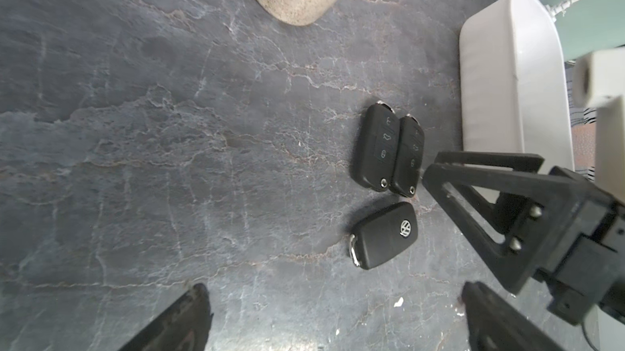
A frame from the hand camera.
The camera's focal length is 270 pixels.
**How far away does the car key seen at <385, 233> sit from the point where this was shot?**
20.1 cm

**Determine the physical width of the car key seen at <385, 233>.**
3.5 cm

